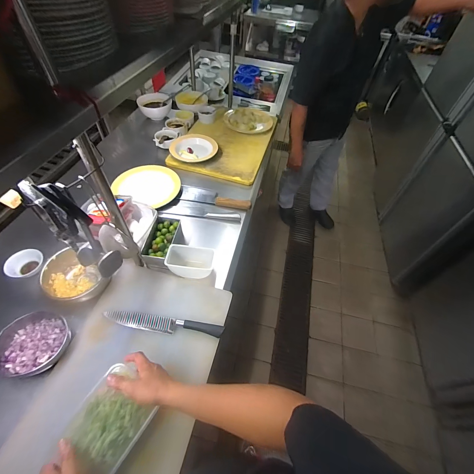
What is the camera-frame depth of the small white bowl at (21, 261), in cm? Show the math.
Edge pixels: (3, 268), (43, 258)
Real span parallel to the image plane ≈ 12.0 cm
Span in pixels = √((43 − 3)² + (268 − 258)²) = 41 px
Focal length ≈ 240 px
Distance from the camera = focal length × real span ÷ span in pixels = 240 × 12.0 ÷ 41 = 70.2 cm
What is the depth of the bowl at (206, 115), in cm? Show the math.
Edge pixels: (207, 105), (207, 124)
Real span parallel to the image plane ≈ 9.5 cm
Span in pixels = 124 − 105 = 19 px
Distance from the camera = focal length × real span ÷ span in pixels = 240 × 9.5 ÷ 19 = 120.0 cm
